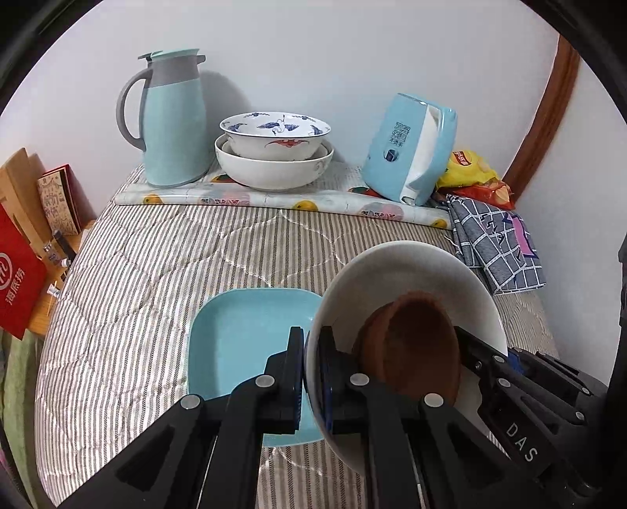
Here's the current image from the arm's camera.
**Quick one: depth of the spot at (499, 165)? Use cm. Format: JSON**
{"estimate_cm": 48.6}

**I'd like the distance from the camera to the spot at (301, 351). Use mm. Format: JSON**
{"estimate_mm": 95}

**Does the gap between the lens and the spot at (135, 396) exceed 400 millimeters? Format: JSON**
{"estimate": false}

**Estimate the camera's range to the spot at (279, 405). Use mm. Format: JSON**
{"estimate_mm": 70}

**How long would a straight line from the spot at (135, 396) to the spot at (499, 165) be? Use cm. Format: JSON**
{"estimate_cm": 90.3}

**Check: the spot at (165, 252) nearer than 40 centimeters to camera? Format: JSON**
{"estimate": true}

